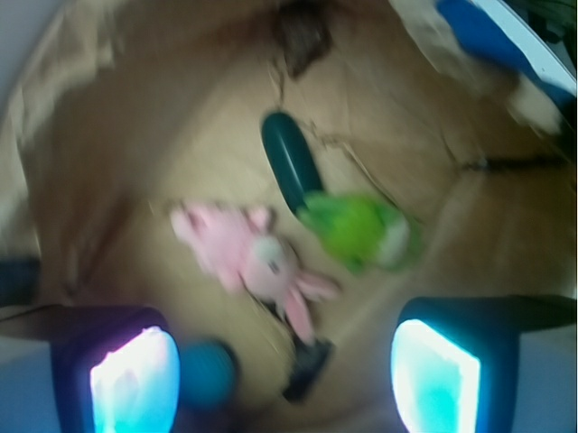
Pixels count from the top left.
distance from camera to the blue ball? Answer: 7.0 inches
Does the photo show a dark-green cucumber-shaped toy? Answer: yes
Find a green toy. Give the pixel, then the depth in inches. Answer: 362,230, 6.6 inches
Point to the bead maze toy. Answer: not found
